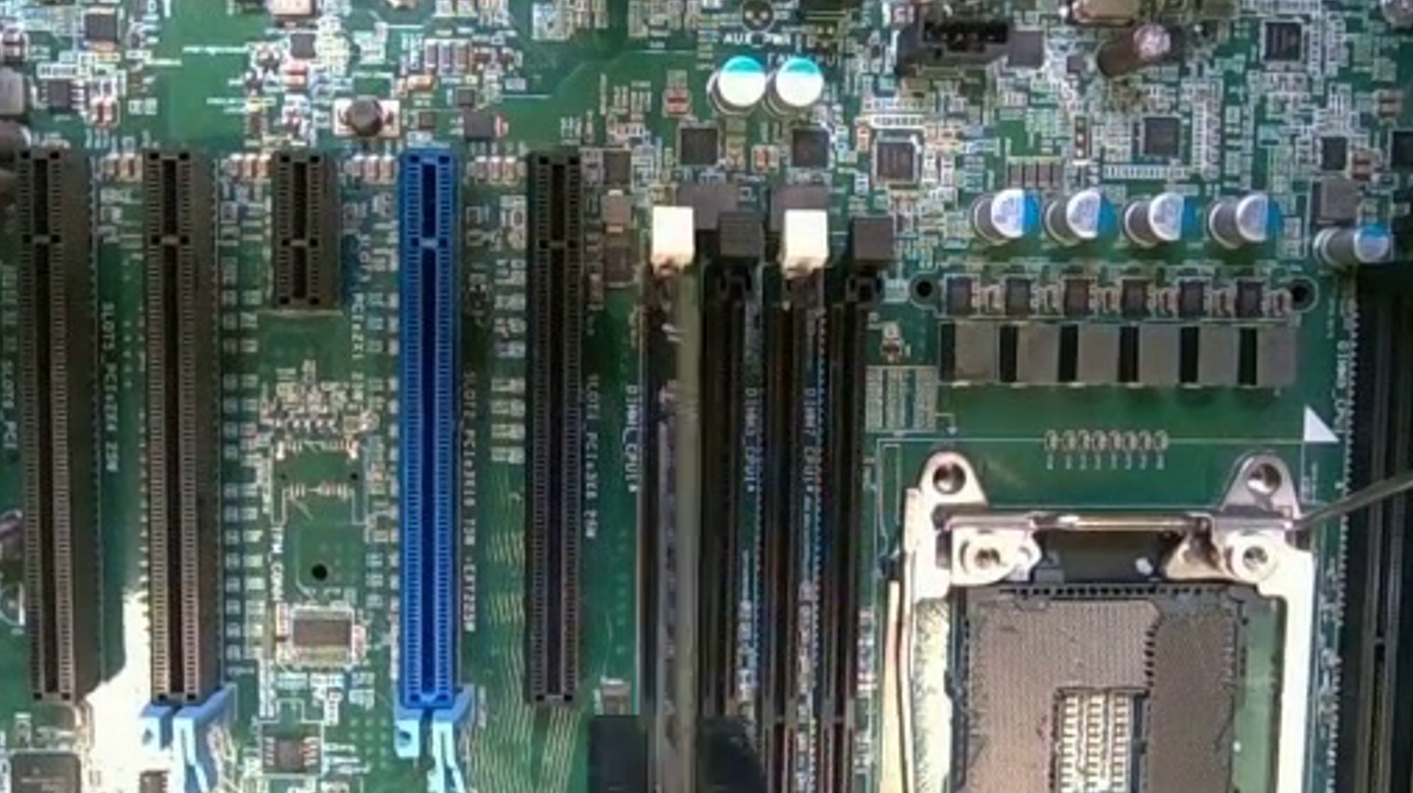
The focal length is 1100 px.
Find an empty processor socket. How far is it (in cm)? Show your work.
Position in the image: (1104, 713)
Edges: (966, 707), (1232, 746)
Span in pixels = √((1232 − 966)² + (746 − 707)²) = 269 px
Real span ≈ 4.9 cm
Depth = focal length × real span ÷ span in pixels = 1100 × 4.9 ÷ 269 = 20.0 cm
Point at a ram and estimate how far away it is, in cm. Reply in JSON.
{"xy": [674, 654], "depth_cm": 18.7}
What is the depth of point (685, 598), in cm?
18.7
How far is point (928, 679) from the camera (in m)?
0.189
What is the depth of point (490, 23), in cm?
18.2
